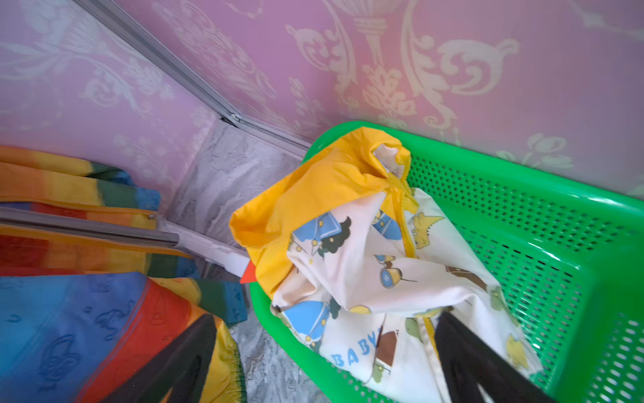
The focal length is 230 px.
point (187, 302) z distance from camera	265 millimetres.
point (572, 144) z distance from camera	161 millimetres.
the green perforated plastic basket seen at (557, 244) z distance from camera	244 millimetres.
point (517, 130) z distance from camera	175 millimetres.
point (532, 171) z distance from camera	201 millimetres.
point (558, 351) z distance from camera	234 millimetres.
